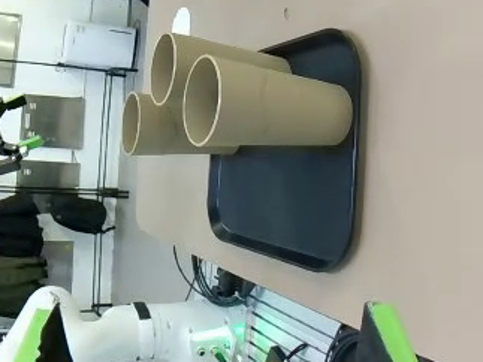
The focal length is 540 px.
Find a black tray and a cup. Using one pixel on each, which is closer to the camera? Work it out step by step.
Black tray: pixel (281, 202), depth ≈ 65.9 cm
Cup: pixel (238, 105), depth ≈ 47.7 cm
Compare the depths: 47.7 < 65.9
Closer: cup
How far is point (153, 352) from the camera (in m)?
1.003
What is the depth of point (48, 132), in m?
4.299
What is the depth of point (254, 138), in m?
0.508
